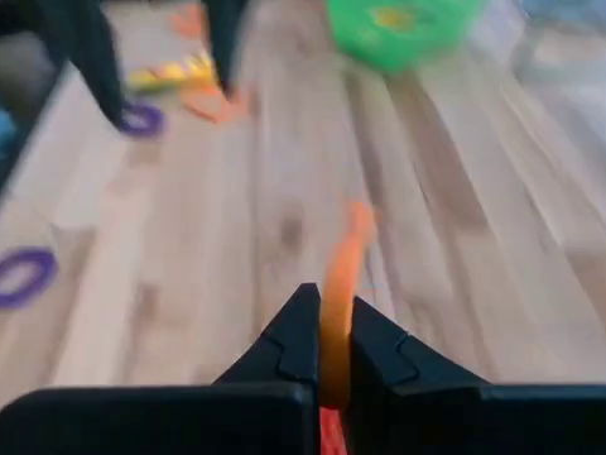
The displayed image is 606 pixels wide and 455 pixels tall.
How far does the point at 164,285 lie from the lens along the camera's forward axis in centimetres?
29.0

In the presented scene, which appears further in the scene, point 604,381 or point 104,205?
point 104,205

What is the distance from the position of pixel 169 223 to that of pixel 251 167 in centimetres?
8.7

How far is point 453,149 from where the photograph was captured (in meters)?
0.37

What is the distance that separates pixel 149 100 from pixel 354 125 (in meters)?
0.22

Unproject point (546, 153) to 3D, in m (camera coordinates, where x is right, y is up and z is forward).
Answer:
(0.215, 0.065, 0.366)

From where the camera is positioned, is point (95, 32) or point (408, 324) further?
point (408, 324)

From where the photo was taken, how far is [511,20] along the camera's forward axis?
0.52m

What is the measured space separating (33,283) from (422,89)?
1.296ft

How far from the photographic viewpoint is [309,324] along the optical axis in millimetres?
80

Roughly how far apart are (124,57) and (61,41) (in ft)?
1.21

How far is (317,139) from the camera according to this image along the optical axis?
0.38m

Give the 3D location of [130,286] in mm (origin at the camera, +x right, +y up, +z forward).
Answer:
(-124, -42, 289)

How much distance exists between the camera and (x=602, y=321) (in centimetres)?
26.9

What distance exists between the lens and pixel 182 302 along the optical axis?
280 mm

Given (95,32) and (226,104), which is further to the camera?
(226,104)

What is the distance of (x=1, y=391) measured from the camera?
244 mm

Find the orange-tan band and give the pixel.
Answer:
(337, 293)
